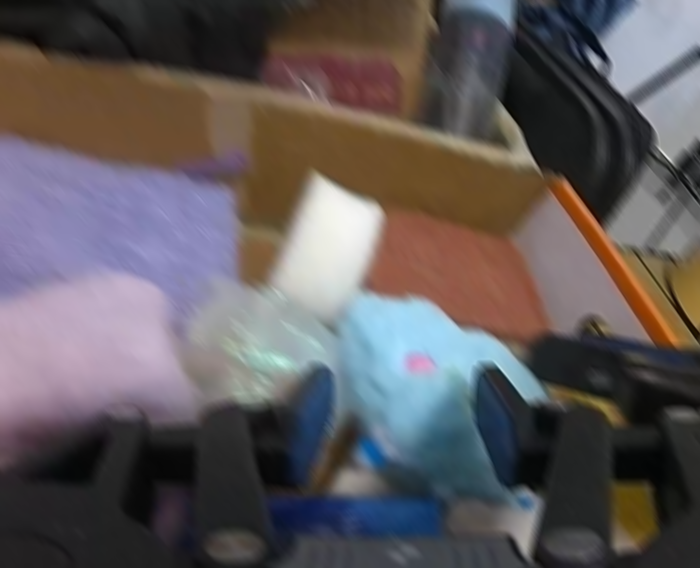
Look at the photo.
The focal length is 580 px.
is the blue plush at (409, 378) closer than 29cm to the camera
yes
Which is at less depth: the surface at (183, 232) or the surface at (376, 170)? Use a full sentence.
The surface at (183, 232) and the surface at (376, 170) differ in depth, and the closer of them is the surface at (183, 232).
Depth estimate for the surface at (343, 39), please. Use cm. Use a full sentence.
The camera is separated from the surface at (343, 39) by 43.1cm.
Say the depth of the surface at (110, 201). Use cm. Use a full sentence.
Measured from the camera, the surface at (110, 201) is 21.3cm away.
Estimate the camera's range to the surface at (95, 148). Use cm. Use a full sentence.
The photo places the surface at (95, 148) at a depth of 22.3cm.
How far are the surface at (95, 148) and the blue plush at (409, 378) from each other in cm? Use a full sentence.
The distance from the surface at (95, 148) to the blue plush at (409, 378) is 16.1cm.
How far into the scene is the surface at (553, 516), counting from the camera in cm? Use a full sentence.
The camera depth at the surface at (553, 516) is 6.6cm.
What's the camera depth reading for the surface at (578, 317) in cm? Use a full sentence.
The camera sees the surface at (578, 317) at a depth of 27.0cm.
